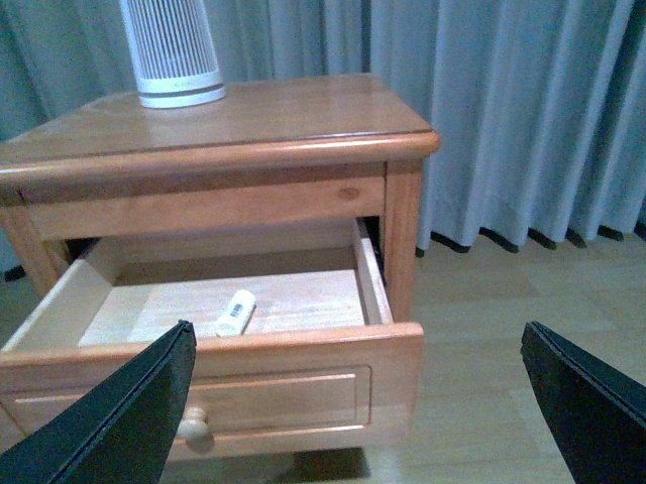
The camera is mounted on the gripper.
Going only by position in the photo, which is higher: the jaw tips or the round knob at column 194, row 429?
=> The jaw tips
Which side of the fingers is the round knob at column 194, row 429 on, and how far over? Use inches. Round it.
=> Left by 4 inches
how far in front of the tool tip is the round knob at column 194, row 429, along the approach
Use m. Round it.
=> About 0.12 metres
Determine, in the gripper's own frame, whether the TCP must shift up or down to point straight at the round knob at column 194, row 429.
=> Down
